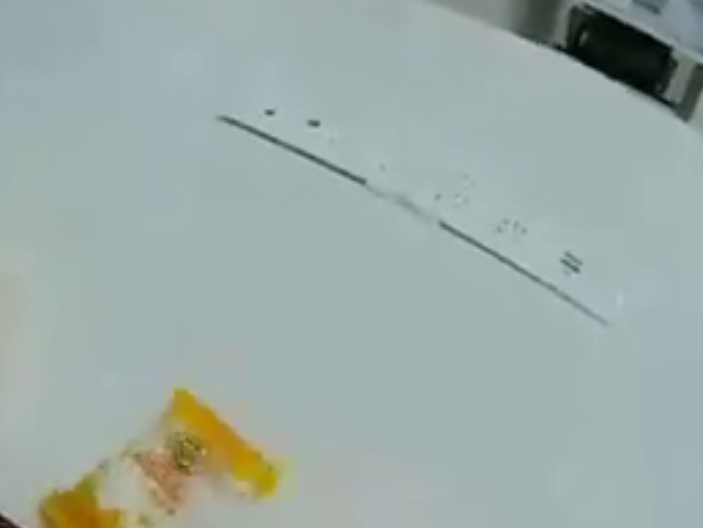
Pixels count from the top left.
Depth ordering question: the point at (395, 15) in front of the point at (395, 75) relative to the camera? True or false? -> false
the point at (521, 110) or the point at (507, 417) nearer to camera
Use a full sentence. -> Of the point at (521, 110) and the point at (507, 417), the camera is closer to the point at (507, 417).
Is the point at (395, 485) nearer than 500 millimeters to the camera or not? True or false? -> true
Looking at this photo, what's the depth of the point at (242, 83) (mm)? Use a full sentence. -> In camera coordinates, the point at (242, 83) has a depth of 464 millimeters.
Estimate how far from the lens the point at (674, 165) is. Use mm. Use a full sentence. -> The distance between the lens and the point at (674, 165) is 565 millimeters.
Estimate the distance that separates the point at (521, 110) and the point at (395, 485). Use mm. Use a full sentence. -> The vector from the point at (521, 110) to the point at (395, 485) has a length of 446 millimeters.
Find the distance between the point at (242, 83) and the point at (395, 15). Use mm. Use a full sentence. -> The distance separating the point at (242, 83) and the point at (395, 15) is roughly 390 millimeters.
